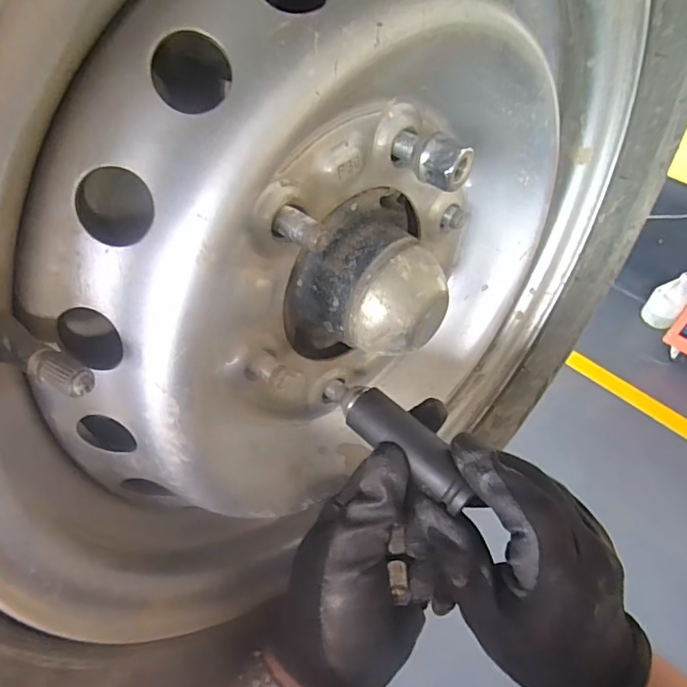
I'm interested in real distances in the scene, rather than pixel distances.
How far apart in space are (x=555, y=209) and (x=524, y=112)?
126 millimetres

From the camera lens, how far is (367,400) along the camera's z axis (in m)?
0.288

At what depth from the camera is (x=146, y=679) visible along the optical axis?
23.6 centimetres

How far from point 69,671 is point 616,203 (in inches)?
15.85

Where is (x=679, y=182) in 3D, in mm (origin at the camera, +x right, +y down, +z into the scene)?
(1397, -670, 2111)

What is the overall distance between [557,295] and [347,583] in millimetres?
263

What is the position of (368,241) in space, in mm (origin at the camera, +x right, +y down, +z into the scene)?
(12, -48, 238)

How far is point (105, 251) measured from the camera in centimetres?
15.4

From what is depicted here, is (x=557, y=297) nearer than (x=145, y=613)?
No

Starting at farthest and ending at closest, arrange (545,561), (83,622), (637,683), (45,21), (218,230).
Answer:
1. (637,683)
2. (545,561)
3. (83,622)
4. (218,230)
5. (45,21)

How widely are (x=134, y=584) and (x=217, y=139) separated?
0.195 m

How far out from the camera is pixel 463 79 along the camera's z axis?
8.62 inches

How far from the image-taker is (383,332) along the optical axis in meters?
0.237

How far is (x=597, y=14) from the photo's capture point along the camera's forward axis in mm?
253

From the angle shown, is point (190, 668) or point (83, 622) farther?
point (190, 668)

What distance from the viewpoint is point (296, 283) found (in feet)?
0.818

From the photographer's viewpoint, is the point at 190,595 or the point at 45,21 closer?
the point at 45,21

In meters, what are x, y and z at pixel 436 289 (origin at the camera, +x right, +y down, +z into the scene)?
(0.043, -0.025, 0.237)

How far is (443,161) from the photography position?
0.215 meters

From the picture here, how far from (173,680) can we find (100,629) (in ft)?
0.232

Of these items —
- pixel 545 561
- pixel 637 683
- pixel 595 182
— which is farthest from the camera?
pixel 595 182

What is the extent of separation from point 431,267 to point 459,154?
5.1 cm

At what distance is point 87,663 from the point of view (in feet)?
0.661
